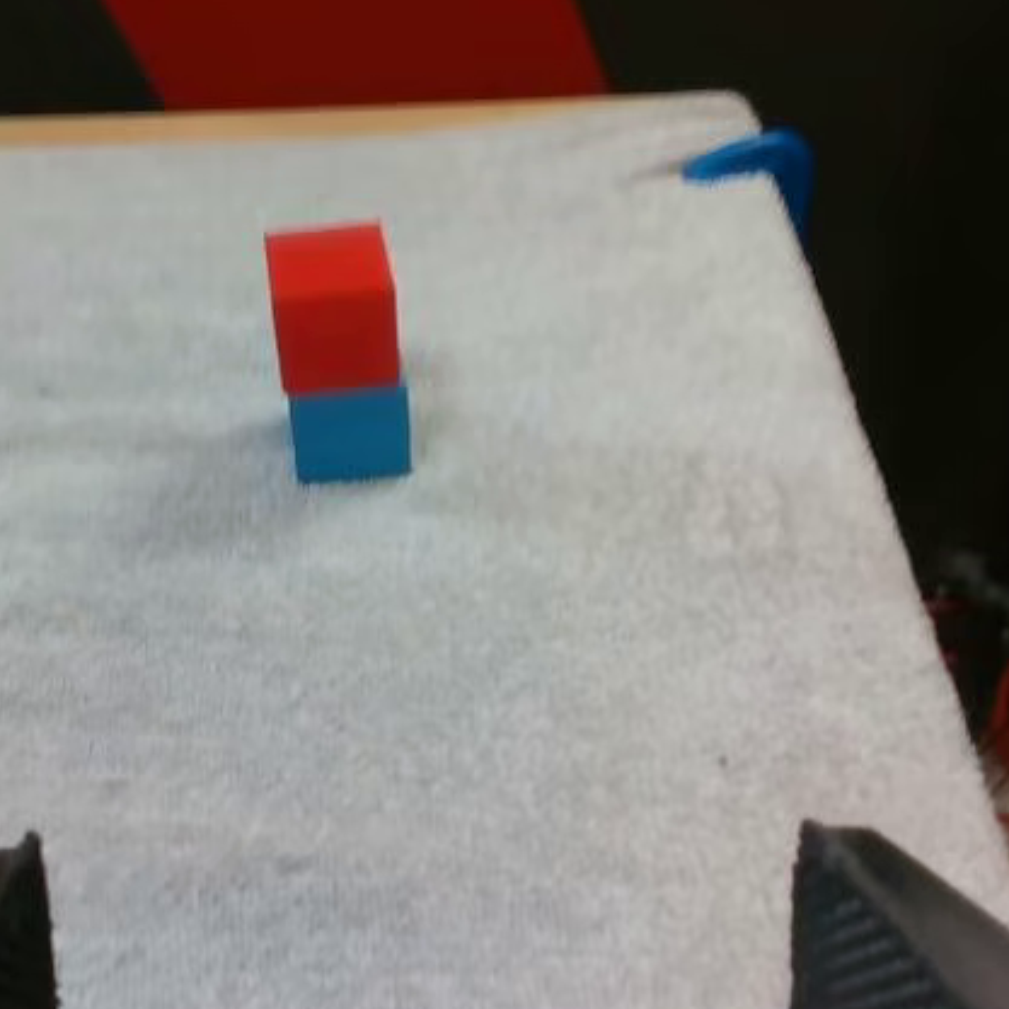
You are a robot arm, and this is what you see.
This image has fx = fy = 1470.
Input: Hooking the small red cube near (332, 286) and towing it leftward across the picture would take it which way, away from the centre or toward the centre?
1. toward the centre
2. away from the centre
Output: 2.
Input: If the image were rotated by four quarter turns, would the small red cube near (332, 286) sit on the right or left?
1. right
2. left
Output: 2.
